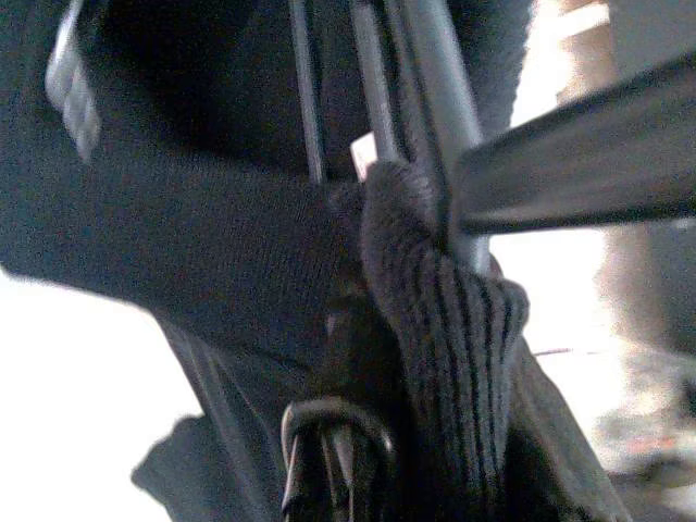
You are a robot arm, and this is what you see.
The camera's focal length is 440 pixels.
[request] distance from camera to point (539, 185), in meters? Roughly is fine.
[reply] 0.06 m
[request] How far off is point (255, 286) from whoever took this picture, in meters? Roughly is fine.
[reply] 0.10 m
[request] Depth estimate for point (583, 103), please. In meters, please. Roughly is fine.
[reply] 0.06 m
